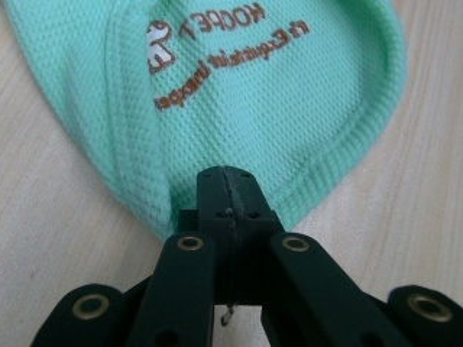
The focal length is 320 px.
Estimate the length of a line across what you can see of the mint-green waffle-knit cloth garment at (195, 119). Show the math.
Real size ≈ 13.2 cm
Edges: (60, 119), (387, 119)
Size in pixels = 387 - 60 = 327 px
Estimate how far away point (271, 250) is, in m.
0.070
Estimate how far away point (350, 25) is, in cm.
14.5
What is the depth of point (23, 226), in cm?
10.4
